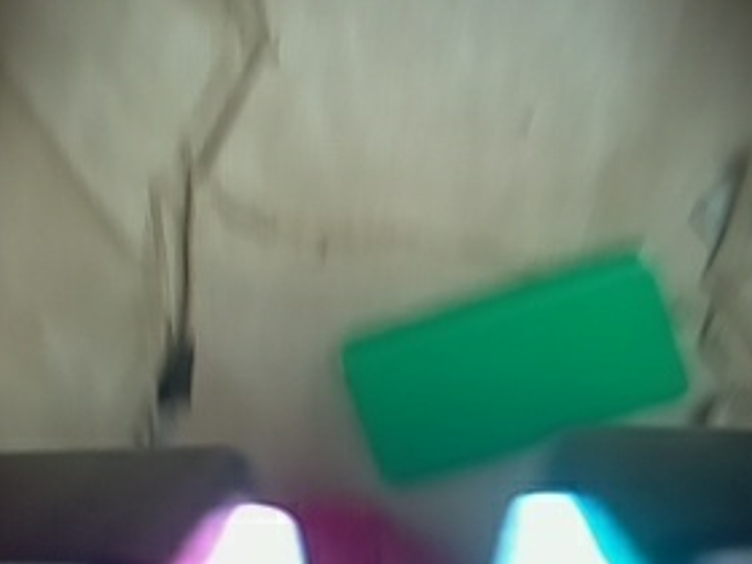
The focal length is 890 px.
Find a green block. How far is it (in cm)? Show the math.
Position in the image: (503, 369)
Endpoints: (358, 418), (670, 318)
Span in pixels = √((670 − 358)² + (418 − 318)²) = 328 px
Physical span ≈ 6.1 cm
Distance from the camera = focal length × physical span ÷ span in pixels = 890 × 6.1 ÷ 328 = 16.6 cm
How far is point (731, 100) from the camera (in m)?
0.17
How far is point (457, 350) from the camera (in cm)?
16.7
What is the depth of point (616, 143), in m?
0.17
